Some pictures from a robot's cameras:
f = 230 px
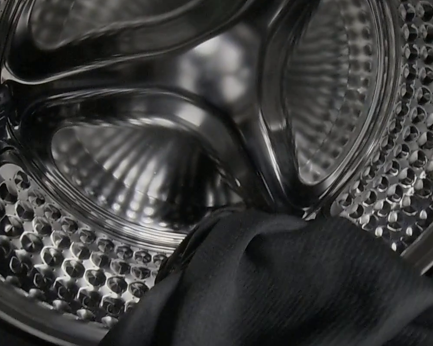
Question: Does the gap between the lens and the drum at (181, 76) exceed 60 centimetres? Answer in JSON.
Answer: {"estimate": false}

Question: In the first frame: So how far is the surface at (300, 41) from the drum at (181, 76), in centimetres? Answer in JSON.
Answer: {"estimate_cm": 14}

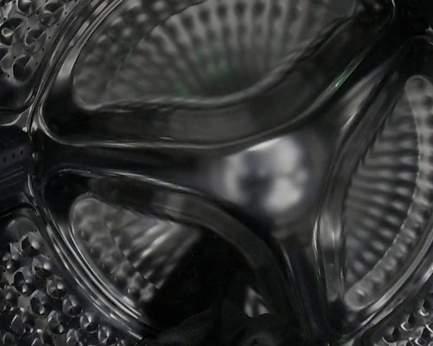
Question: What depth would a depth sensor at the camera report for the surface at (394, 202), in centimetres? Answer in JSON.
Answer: {"estimate_cm": 22}

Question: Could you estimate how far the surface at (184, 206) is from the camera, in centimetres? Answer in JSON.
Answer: {"estimate_cm": 20}

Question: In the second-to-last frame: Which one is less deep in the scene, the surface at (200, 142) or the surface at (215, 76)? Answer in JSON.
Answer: {"estimate": "surface at (215, 76)"}

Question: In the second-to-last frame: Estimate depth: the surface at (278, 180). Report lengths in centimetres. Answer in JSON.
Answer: {"estimate_cm": 31}

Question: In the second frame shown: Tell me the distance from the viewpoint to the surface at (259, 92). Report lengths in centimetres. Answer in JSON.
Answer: {"estimate_cm": 18}

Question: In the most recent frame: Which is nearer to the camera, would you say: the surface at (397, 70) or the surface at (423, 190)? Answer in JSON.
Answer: {"estimate": "surface at (397, 70)"}

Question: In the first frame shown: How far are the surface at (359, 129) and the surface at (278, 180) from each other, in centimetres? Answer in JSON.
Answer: {"estimate_cm": 16}

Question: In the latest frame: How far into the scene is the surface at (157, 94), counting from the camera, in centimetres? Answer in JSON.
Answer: {"estimate_cm": 20}

